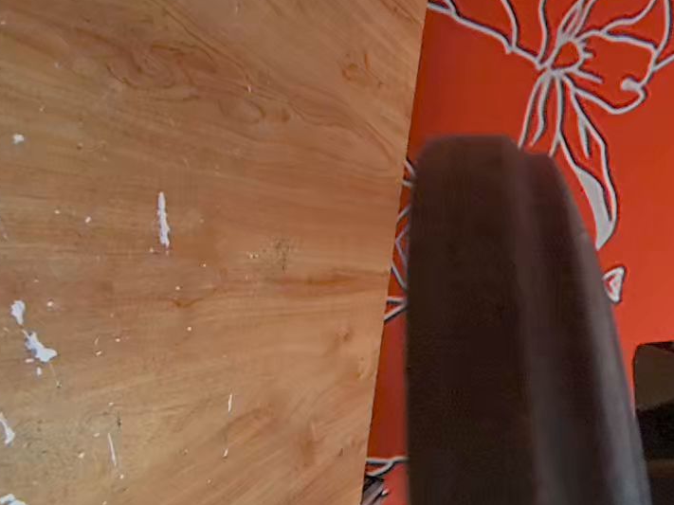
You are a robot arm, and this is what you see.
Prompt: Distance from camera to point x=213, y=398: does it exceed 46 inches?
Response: No

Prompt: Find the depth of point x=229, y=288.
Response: 18.4 inches

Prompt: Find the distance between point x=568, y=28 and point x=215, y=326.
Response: 21.4 inches

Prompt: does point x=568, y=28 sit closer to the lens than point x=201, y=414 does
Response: No

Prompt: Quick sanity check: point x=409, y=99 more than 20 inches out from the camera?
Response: Yes

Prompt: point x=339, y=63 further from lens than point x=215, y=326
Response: Yes

